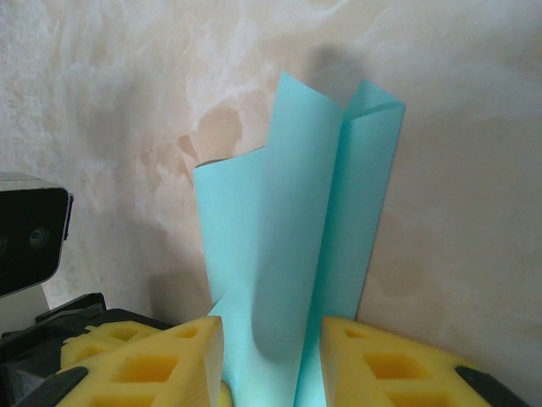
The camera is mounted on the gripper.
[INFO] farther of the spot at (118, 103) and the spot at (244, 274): spot at (118, 103)
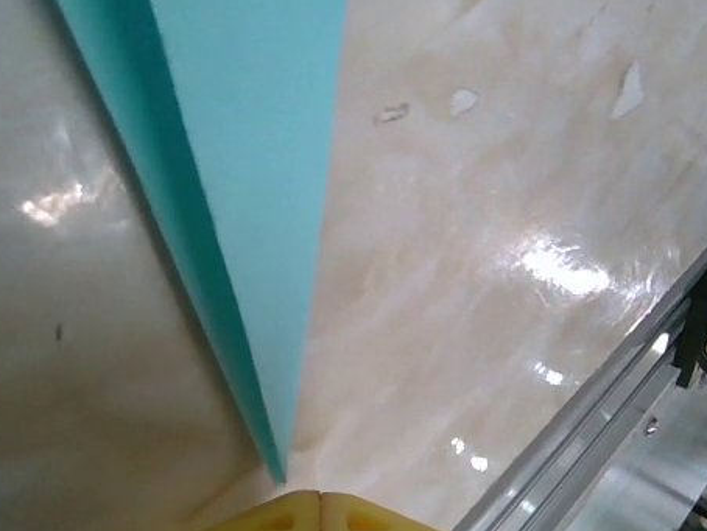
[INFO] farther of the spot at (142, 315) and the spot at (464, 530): spot at (464, 530)
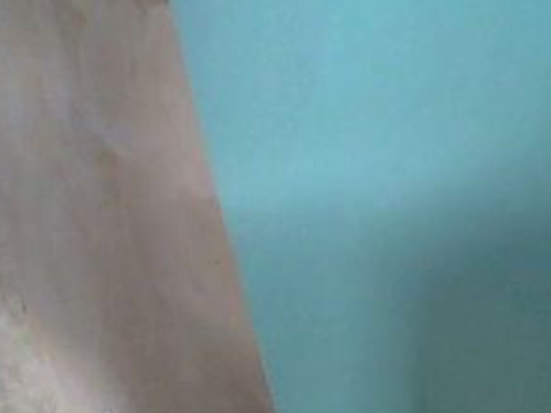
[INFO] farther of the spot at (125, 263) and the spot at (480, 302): spot at (125, 263)
